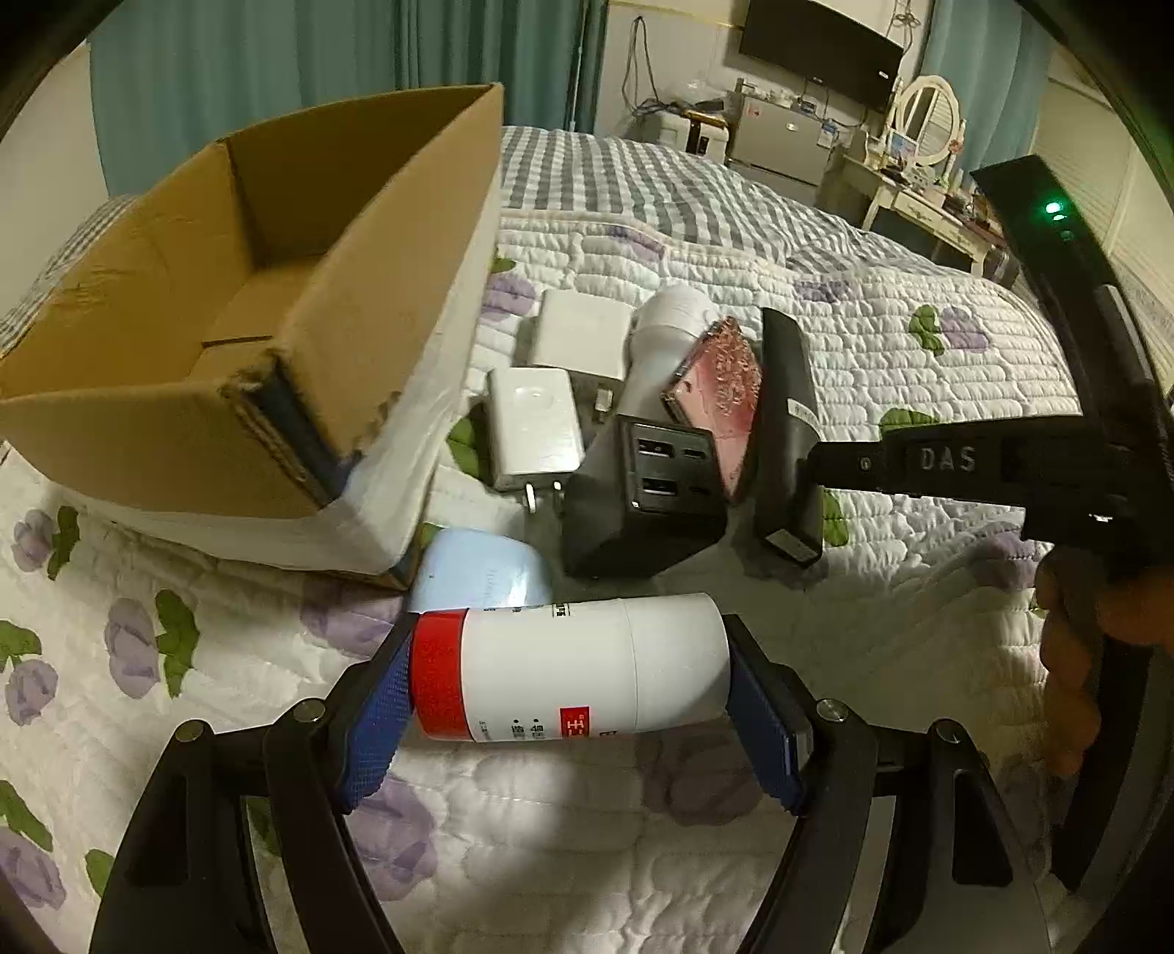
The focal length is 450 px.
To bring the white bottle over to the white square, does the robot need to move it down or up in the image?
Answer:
up
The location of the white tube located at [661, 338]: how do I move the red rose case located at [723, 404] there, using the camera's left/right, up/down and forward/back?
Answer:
2.5cm to the left, 3.4cm up, 1.1cm forward
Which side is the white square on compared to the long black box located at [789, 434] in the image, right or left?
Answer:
left
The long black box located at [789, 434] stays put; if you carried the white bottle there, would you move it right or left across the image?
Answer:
right
